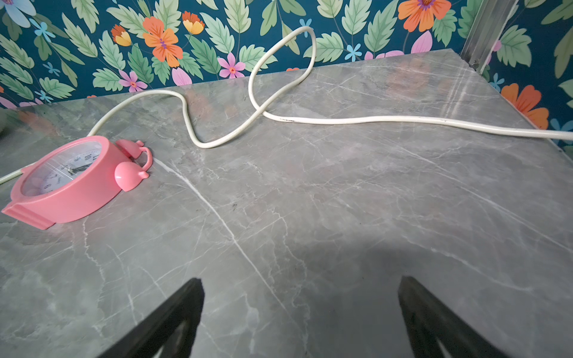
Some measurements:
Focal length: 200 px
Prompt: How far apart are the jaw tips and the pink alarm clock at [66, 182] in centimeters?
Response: 31.1 centimeters

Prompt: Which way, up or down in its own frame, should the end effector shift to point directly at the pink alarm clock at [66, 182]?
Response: down

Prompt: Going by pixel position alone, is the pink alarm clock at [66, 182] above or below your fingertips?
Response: above

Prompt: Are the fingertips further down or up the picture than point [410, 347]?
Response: up

